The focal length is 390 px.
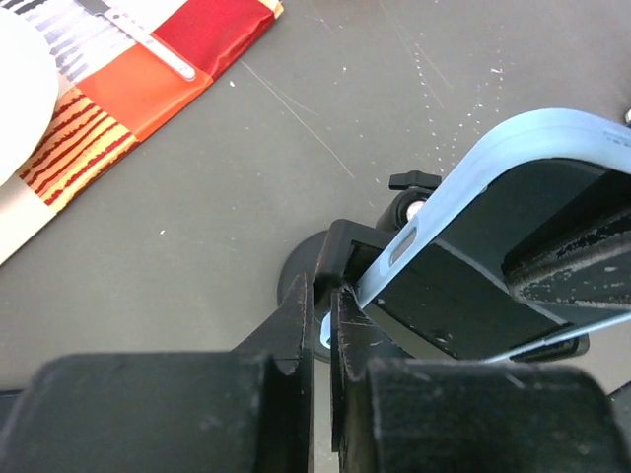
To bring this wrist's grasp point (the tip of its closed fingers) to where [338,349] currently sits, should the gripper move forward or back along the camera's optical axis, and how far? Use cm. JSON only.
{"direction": "back", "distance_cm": 6.8}

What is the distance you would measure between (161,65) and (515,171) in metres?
0.378

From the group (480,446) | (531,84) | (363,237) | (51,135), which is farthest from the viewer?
(531,84)

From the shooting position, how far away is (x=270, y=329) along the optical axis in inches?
3.66

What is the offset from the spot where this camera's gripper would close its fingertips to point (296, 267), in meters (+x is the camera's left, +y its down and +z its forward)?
(0.021, 0.006, 0.175)

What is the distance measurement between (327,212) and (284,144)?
7.8 centimetres

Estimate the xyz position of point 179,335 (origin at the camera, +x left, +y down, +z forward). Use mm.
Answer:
(112, 79, 306)

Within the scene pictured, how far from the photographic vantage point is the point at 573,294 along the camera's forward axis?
97mm

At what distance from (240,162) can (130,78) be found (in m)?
0.134

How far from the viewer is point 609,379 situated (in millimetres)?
321

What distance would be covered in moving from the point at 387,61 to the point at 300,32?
0.096 m

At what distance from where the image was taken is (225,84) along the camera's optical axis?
14.71 inches

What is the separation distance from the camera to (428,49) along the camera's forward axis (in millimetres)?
404

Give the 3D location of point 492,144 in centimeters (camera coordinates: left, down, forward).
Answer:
(-3.4, -1.9, 7.7)

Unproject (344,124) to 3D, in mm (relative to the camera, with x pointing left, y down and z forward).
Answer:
(-23, -108, 371)

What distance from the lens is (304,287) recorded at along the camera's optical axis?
12.9 centimetres

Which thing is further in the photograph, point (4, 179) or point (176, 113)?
point (176, 113)

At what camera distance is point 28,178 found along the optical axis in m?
0.326

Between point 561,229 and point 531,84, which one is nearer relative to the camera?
point 561,229

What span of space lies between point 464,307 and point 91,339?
29.1 cm

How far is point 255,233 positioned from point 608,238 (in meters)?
0.281

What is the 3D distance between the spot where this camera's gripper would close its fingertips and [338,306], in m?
0.041

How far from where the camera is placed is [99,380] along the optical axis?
1.30 inches

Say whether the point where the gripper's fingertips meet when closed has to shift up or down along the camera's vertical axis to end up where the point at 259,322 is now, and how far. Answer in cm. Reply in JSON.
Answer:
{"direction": "down", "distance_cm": 5.1}

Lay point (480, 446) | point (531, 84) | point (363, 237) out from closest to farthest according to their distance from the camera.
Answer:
point (480, 446)
point (363, 237)
point (531, 84)

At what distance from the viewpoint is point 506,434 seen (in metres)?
0.030

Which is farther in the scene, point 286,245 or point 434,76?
point 434,76
